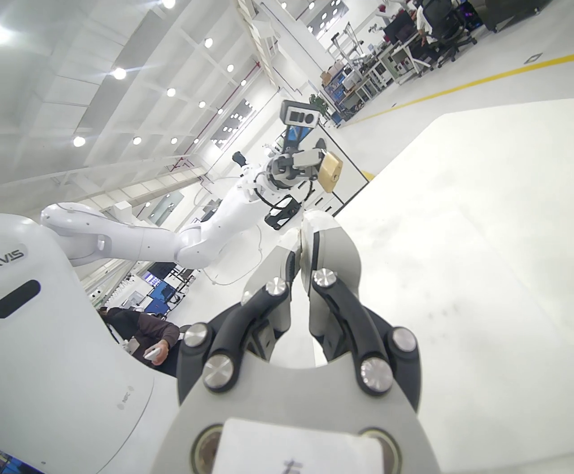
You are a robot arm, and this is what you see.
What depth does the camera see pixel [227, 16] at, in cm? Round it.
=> 391
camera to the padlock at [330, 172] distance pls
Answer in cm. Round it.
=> 27
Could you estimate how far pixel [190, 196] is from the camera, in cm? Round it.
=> 614
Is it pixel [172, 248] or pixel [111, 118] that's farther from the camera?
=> pixel [111, 118]
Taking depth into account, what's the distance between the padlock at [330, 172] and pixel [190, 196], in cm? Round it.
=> 663
